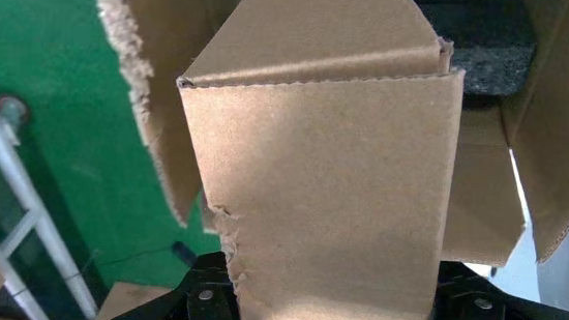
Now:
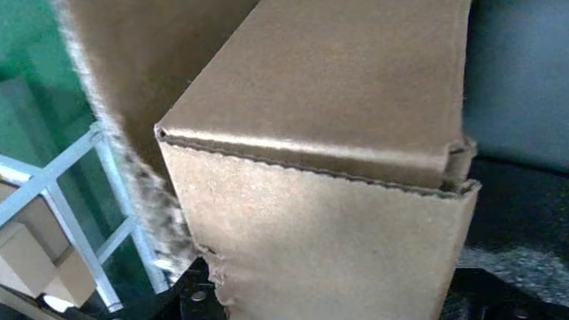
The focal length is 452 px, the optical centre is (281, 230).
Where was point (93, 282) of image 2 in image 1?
[0, 276]
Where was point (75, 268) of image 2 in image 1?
out of view
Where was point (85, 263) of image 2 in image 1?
out of view
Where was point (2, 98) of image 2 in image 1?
out of view
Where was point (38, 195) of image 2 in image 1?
out of view
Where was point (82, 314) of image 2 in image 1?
out of view
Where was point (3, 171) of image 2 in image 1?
out of view
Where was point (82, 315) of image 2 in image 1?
out of view
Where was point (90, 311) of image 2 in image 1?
out of view
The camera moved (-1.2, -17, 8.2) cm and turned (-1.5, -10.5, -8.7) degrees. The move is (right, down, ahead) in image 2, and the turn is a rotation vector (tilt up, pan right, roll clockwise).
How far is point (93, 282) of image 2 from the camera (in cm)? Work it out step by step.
Same point in image 1: (0, 276)
Lens distortion: small
With the camera's turn undone = (0, 276) rotated by (1.5, 10.5, 8.7) degrees = (102, 227)
Shift in y = 227 − 282 = -55 px
Pixels from centre = 227 − 230 = -3 px
Depth = (focal length × move down − pixels from centre × move ahead) ÷ shift = (452 × (-17) − (-3) × 8.2) ÷ (-55) = (-7684 − (-24.6)) ÷ (-55) = -7659.4 ÷ (-55) = 139.3 cm
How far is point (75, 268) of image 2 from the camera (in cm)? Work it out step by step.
Same point in image 1: out of view, so can't triangulate
Depth by eye ≈ 129.0 cm
